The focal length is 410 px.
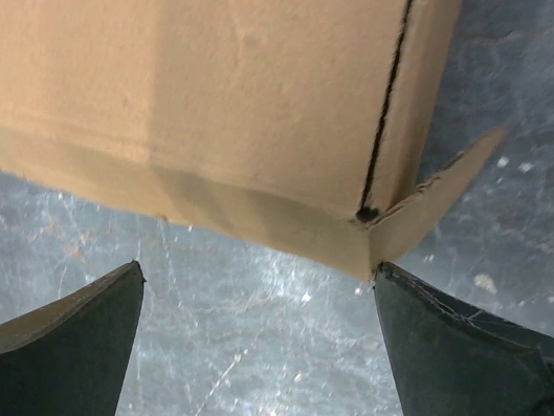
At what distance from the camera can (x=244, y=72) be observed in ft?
0.390

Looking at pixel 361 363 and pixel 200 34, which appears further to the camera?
pixel 361 363

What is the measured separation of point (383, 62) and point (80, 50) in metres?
0.101

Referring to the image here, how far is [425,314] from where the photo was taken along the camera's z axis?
10.4 centimetres

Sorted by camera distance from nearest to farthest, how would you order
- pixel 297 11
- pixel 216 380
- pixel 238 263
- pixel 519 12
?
pixel 297 11 < pixel 519 12 < pixel 238 263 < pixel 216 380

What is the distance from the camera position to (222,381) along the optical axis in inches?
9.12

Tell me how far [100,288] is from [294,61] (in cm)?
8.4

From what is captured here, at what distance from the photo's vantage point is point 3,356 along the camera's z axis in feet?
0.220

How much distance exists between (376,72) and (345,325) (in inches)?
4.79

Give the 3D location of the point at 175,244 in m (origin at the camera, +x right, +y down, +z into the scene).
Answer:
(-0.057, 0.021, 0.228)

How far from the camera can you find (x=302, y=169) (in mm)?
117

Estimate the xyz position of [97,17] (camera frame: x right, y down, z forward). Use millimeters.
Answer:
(-59, -63, 134)

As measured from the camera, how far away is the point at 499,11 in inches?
5.61

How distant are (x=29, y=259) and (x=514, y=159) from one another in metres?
0.312

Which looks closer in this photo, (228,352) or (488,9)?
(488,9)

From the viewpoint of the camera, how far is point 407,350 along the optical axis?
0.116 meters

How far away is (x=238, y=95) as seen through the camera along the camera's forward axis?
121 mm

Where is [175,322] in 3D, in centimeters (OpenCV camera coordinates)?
(-6.1, 6.8, 24.0)

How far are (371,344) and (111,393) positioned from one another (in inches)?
4.59

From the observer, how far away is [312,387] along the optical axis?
205 millimetres

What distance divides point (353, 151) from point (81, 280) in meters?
0.234

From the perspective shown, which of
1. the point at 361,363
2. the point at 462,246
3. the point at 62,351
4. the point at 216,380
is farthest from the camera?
the point at 216,380

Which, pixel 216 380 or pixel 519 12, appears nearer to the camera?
pixel 519 12
